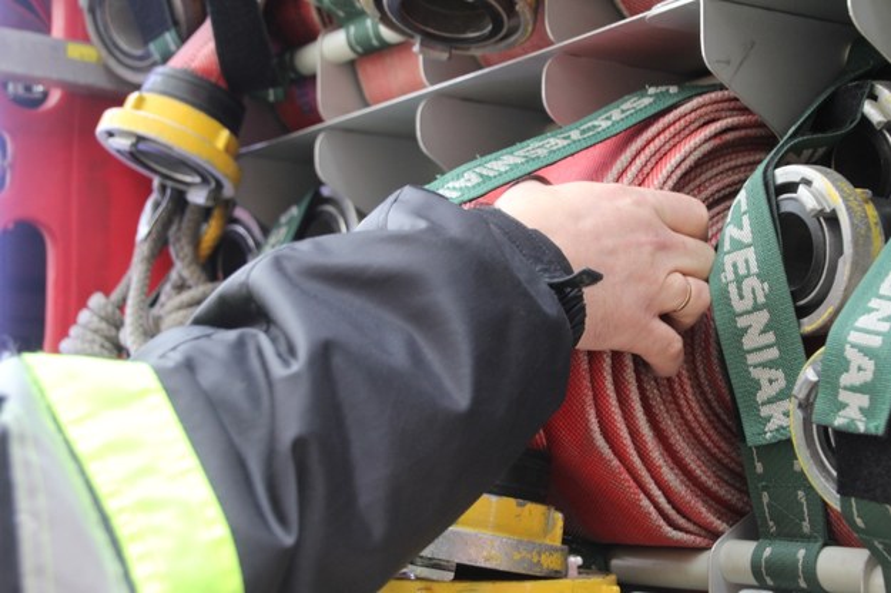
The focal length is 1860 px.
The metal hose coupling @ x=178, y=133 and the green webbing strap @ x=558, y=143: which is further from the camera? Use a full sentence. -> When the metal hose coupling @ x=178, y=133 and the green webbing strap @ x=558, y=143 are compared by camera distance, the farther is the metal hose coupling.
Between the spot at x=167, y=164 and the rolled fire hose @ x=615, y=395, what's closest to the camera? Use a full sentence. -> Between the spot at x=167, y=164 and the rolled fire hose @ x=615, y=395, the one more in the foreground is the rolled fire hose @ x=615, y=395.
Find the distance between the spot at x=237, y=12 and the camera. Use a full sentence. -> Measured from the camera, the spot at x=237, y=12 is 157 cm away.
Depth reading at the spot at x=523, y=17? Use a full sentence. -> The depth of the spot at x=523, y=17 is 129 cm.
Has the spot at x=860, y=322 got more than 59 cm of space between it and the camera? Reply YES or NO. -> YES
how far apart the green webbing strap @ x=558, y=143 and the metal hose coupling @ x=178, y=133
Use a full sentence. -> From the green webbing strap @ x=558, y=143 to the metal hose coupling @ x=178, y=133 it is 44 cm.
